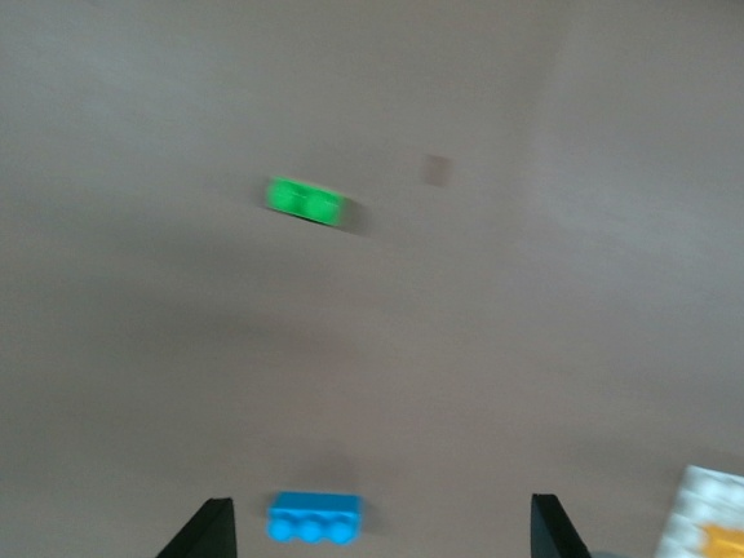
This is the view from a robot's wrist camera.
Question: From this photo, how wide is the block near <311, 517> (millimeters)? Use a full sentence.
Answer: The physical width of the block near <311, 517> comes out to 54mm.

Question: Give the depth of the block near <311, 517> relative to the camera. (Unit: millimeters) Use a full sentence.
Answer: By my estimate, the block near <311, 517> is 549mm from the camera.

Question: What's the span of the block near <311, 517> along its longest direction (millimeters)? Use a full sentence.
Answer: In the real world, the longest dimension of the block near <311, 517> is about 100mm.

